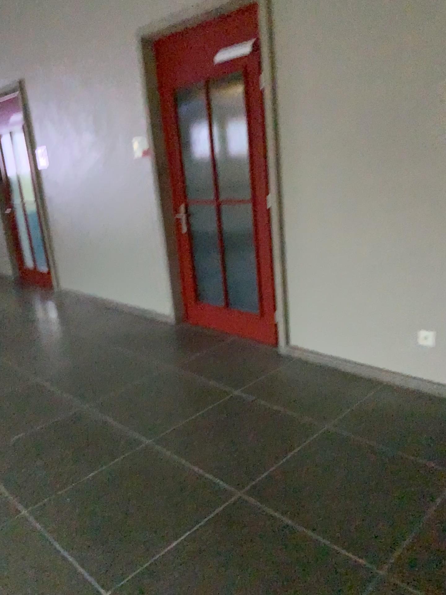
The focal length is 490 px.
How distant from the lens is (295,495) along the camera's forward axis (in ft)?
6.95

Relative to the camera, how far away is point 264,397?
300 centimetres

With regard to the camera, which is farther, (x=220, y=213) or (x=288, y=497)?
(x=220, y=213)

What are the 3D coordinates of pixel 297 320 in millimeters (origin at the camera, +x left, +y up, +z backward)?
(-534, -211, -3498)

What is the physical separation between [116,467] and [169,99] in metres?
2.88

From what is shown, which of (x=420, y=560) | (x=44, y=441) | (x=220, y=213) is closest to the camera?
(x=420, y=560)

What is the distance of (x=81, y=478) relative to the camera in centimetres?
237

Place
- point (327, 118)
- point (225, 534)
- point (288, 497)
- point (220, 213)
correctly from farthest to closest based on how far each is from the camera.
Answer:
point (220, 213), point (327, 118), point (288, 497), point (225, 534)

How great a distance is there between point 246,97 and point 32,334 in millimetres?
2832

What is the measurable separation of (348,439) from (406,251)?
1.10 metres

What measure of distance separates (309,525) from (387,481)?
440 mm

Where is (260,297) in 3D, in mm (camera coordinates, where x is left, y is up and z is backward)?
(-291, -50, -3762)

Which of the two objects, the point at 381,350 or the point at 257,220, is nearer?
the point at 381,350

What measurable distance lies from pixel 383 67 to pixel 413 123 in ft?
1.14

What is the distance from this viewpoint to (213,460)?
2.42 m

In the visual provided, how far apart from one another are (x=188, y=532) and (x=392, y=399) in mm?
1449

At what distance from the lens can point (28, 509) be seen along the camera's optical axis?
2.19 meters

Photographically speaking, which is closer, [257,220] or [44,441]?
[44,441]

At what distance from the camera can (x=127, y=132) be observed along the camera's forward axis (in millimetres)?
4406

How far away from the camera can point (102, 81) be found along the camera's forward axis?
4484mm

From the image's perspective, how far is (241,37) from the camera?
333 centimetres

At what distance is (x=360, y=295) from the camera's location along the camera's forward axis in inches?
122

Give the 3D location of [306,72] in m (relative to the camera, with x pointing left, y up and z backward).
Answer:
(-0.51, 1.32, -2.97)
